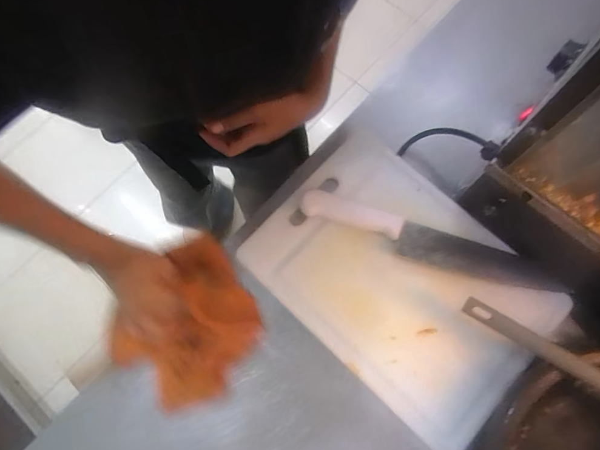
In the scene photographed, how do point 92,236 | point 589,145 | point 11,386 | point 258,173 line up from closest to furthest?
point 589,145, point 92,236, point 258,173, point 11,386

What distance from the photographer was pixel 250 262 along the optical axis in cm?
48.7

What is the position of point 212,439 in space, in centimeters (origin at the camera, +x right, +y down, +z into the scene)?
(-10.3, 25.6, 45.5)

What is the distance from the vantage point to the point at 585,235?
0.367 m

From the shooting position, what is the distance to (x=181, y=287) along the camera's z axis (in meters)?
0.441

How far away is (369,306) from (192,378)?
22.3cm

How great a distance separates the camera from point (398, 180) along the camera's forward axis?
0.504m

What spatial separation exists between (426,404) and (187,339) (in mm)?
286

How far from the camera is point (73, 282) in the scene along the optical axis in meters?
1.259

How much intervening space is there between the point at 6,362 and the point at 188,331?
3.743 feet

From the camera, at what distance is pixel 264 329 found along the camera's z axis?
47.0 cm

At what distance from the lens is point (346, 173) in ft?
1.680

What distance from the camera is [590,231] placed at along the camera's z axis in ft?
1.188

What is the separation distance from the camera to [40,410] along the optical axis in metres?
1.164

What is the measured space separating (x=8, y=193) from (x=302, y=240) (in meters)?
0.311

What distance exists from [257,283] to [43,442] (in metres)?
0.296

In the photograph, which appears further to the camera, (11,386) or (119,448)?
(11,386)

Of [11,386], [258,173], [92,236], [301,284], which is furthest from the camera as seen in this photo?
[11,386]

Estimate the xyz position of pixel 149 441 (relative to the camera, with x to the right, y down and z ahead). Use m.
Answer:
(-0.176, 0.254, 0.453)

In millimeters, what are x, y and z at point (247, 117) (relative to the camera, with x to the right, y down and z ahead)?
(-58, -119, 430)

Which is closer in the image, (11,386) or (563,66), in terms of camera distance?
(563,66)

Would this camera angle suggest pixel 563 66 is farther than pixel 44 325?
No

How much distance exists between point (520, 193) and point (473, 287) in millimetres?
122
